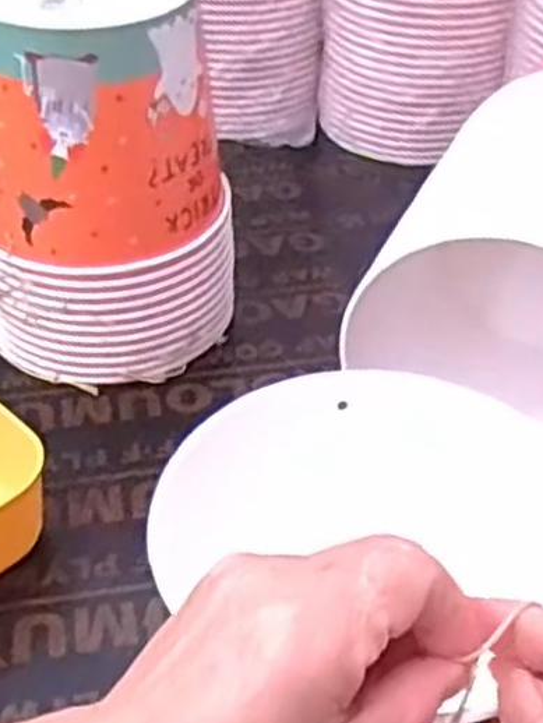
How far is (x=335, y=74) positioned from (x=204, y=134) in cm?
30.8

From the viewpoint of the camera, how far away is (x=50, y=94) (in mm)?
515

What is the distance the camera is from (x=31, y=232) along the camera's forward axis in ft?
1.835

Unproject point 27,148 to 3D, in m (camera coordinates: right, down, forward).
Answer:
(-0.132, -0.115, 0.534)

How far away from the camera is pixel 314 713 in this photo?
0.774 feet

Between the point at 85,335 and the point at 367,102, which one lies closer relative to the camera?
the point at 85,335

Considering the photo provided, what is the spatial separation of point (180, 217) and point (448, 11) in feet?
1.060

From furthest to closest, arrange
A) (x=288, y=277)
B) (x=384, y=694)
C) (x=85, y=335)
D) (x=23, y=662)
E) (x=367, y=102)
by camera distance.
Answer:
(x=367, y=102)
(x=288, y=277)
(x=85, y=335)
(x=23, y=662)
(x=384, y=694)

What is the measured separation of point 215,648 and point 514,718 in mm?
95

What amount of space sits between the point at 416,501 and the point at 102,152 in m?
0.262

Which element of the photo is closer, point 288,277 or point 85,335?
point 85,335

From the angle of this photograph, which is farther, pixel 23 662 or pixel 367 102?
pixel 367 102

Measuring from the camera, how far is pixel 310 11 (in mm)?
846

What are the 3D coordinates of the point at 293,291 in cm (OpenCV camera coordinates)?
(1.6, -5.0, 70.7)

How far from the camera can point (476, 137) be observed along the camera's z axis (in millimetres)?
596

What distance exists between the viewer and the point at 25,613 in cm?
47.3

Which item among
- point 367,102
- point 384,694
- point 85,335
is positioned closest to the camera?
point 384,694

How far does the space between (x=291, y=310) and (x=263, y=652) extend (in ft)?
1.531

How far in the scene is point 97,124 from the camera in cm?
52.8

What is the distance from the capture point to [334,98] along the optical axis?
2.814ft

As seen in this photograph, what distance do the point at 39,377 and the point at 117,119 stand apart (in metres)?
0.188

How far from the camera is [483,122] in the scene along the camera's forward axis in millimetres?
608

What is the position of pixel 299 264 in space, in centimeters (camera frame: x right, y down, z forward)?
(2.1, -7.2, 73.8)
